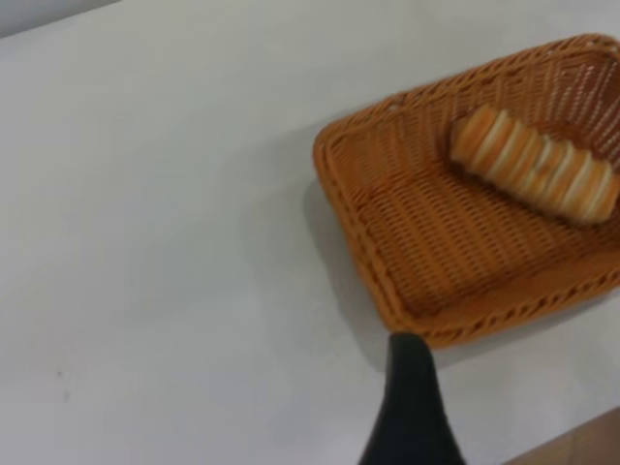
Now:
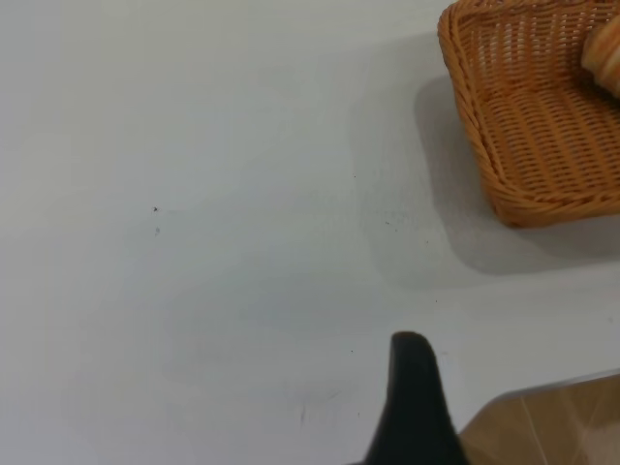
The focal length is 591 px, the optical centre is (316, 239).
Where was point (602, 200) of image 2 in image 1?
[491, 322]
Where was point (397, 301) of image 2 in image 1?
[322, 428]
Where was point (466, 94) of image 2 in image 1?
[350, 229]
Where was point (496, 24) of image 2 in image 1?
[367, 136]
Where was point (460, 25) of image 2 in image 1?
[333, 148]
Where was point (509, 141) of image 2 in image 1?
[398, 240]
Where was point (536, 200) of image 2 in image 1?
[433, 334]
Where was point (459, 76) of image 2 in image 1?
[342, 210]
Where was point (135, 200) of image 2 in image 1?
[33, 370]
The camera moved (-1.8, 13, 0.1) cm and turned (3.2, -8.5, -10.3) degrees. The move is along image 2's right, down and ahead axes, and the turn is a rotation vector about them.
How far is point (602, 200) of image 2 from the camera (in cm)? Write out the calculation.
Same point in image 1: (491, 322)
Lens distortion: small
With the camera's turn undone = (491, 322) rotated by (-3.2, 8.5, 10.3) degrees = (571, 402)
Disparity in y = 402 - 200 = 202 px
Pixels from centre = 402 - 239 = 163 px
Depth = (focal length * move down - pixels from centre * move ahead) / disparity = (591 * 13 - 163 * 0.1) / 202 = (7683 - 16.3) / 202 = 7666.7 / 202 = 38.0 cm
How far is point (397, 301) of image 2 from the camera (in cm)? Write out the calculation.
Same point in image 1: (322, 428)
Lens distortion: small
With the camera's turn undone = (322, 428) rotated by (-3.2, 8.5, 10.3) degrees = (373, 473)
Disparity in y = 473 - 301 = 172 px
Pixels from centre = 473 - 239 = 234 px
Depth = (focal length * move down - pixels from centre * move ahead) / disparity = (591 * 13 - 234 * 0.1) / 172 = (7683 - 23.4) / 172 = 7659.6 / 172 = 44.5 cm
